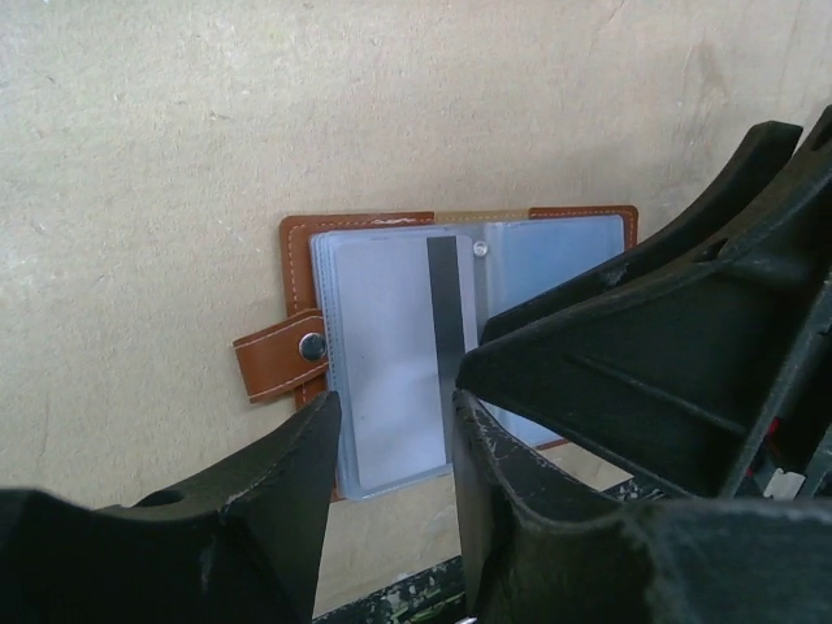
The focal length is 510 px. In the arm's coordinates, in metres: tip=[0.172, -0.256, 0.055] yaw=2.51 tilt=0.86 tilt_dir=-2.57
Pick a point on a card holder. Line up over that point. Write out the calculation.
Card holder: at (368, 287)
Where the gripper would land: (361, 382)
Error right in the picture ≈ 0.003 m
Error up in the picture ≈ 0.033 m
Picture right, in the arm's axes = (cos(yaw), sin(yaw)) = (cos(2.51), sin(2.51)) = (-0.807, 0.590)
Picture up, in the arm's axes = (-sin(yaw), cos(yaw)) = (-0.590, -0.807)
Move = error right × picture right + error up × picture up = 0.003 × (-0.807, 0.590) + 0.033 × (-0.590, -0.807) = (-0.022, -0.025) m
Target = tip + move = (0.172, -0.256) + (-0.022, -0.025) = (0.150, -0.281) m
Length of the move = √((-0.022)² + (-0.025)²) = 0.033 m
Lined up to begin with (within 0.02 m)? 0.033 ≥ 0.02, so no
